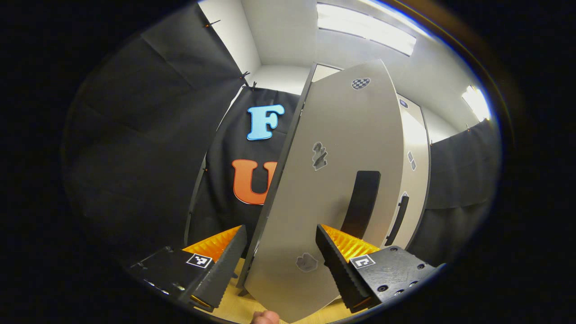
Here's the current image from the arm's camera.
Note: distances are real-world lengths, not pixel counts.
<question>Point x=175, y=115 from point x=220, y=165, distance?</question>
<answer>47.7 centimeters.</answer>
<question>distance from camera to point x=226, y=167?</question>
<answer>88.6 centimeters.</answer>
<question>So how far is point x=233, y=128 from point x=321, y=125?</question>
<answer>82.8 centimeters.</answer>
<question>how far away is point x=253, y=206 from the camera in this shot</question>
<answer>84.3 centimeters.</answer>
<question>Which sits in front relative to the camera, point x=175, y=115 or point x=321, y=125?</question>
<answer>Point x=321, y=125.</answer>
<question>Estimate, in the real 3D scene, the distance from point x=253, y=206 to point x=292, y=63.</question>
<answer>229.6 centimeters.</answer>
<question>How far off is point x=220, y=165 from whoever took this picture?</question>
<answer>88.4 centimeters.</answer>
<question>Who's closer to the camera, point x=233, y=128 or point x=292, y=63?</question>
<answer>Point x=233, y=128.</answer>
